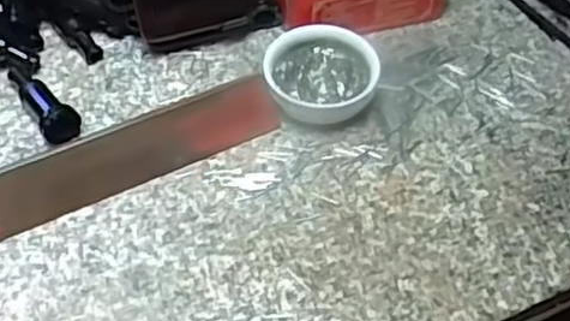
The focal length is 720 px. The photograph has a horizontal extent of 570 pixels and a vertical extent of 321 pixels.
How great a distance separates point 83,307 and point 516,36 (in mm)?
344

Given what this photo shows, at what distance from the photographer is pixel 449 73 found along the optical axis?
488 mm

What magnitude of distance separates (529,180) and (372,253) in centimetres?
11.1

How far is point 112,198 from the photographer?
420 millimetres

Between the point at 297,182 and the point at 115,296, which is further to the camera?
the point at 297,182

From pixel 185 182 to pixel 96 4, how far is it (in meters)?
0.15

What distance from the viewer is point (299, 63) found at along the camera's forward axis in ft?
1.57

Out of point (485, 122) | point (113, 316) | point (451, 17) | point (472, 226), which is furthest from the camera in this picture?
point (451, 17)

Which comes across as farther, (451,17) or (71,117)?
(451,17)

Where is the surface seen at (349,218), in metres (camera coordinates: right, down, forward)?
(0.037, 0.033, 0.414)

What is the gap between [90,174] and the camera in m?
0.41

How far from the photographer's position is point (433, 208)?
0.42m

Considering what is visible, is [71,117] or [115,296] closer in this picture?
[115,296]

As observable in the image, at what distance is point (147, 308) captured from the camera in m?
0.38

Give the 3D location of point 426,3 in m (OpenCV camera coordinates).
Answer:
(0.100, -0.111, 0.504)

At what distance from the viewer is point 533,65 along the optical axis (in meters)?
0.49

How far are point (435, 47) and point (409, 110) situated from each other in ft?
0.21

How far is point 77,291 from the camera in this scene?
38.3 centimetres

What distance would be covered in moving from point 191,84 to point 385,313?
7.80 inches

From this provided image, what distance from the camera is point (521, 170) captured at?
0.44 meters

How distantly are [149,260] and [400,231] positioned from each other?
0.14 meters

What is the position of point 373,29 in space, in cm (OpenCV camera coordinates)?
(6.2, -9.2, 50.2)

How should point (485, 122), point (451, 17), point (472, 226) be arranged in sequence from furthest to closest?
point (451, 17) > point (485, 122) > point (472, 226)
